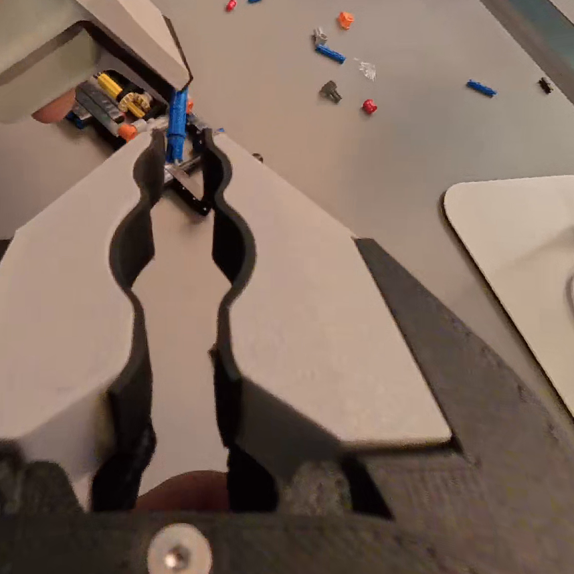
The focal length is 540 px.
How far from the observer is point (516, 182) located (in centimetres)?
40.6

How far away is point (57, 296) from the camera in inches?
3.10

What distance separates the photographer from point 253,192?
0.346 ft

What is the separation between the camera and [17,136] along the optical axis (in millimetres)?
250

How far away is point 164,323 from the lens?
9.61 inches

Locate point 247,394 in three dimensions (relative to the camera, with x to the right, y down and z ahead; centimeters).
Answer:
(-0.6, 1.3, 7.4)

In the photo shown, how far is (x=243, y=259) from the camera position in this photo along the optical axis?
0.10 meters

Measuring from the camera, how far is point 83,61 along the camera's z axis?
16.2 cm

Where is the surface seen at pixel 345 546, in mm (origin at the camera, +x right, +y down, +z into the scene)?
(4, 23, 58)

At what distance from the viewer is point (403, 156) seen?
376 mm

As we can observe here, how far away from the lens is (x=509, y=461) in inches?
2.85
